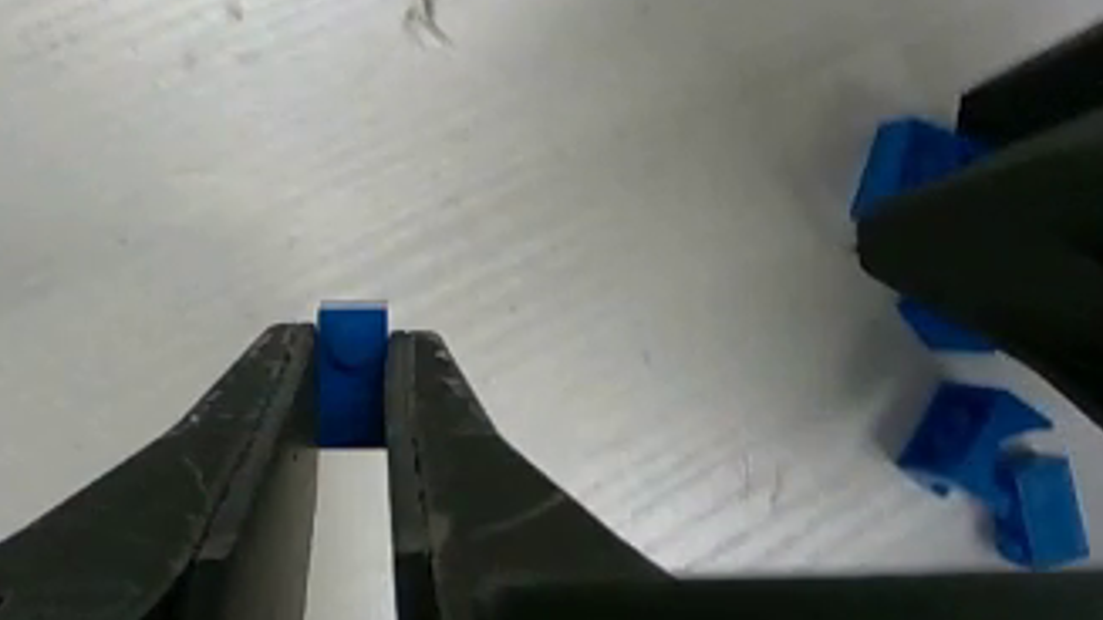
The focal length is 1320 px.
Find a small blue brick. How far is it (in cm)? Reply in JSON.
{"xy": [352, 328], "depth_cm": 14.6}
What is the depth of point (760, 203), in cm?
20.0
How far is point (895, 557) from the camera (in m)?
0.20
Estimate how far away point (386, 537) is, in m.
0.19
